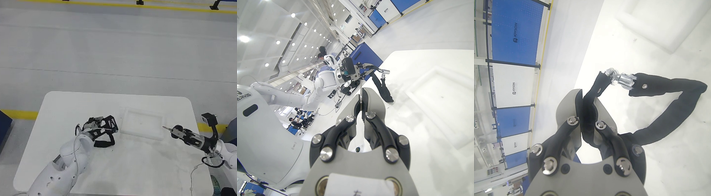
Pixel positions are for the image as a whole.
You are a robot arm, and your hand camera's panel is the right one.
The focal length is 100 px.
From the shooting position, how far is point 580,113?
115 millimetres

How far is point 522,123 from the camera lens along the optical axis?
3.599 m

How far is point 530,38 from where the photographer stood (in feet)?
7.600

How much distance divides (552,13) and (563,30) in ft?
2.625

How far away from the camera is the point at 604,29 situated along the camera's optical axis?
33.0 cm

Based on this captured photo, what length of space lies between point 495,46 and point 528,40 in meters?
0.714

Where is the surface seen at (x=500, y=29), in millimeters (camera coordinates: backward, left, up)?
(-1881, 1945, 1458)

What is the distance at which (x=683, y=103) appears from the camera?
0.186 meters

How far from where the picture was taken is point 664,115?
0.210 metres

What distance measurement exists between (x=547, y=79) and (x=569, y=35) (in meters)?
1.256

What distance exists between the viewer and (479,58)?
2001 millimetres

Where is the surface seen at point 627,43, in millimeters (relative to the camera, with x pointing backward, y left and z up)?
(-279, -96, 151)

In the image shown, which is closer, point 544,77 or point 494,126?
point 544,77

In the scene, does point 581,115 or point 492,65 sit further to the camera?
point 492,65

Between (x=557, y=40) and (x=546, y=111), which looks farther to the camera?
(x=546, y=111)

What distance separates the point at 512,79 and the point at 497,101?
0.811 metres

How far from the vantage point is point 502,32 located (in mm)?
1928
